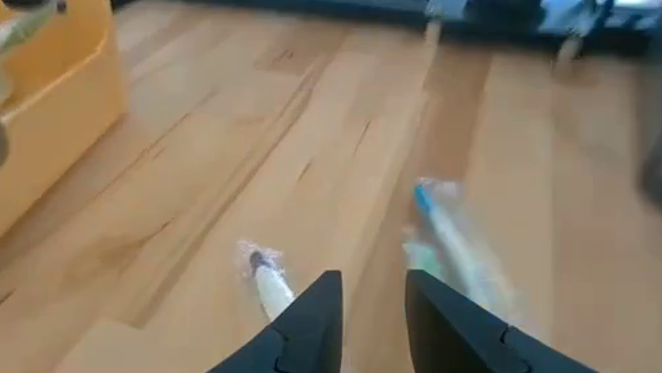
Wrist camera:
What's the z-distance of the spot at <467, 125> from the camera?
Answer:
Approximately 10.8 in.
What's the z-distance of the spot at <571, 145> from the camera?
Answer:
Approximately 10.1 in.
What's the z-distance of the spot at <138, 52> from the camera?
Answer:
Approximately 14.2 in.
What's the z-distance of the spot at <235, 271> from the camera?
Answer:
Approximately 7.5 in.
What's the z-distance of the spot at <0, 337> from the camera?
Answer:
Approximately 6.6 in.
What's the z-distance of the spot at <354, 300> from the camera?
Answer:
Approximately 7.0 in.
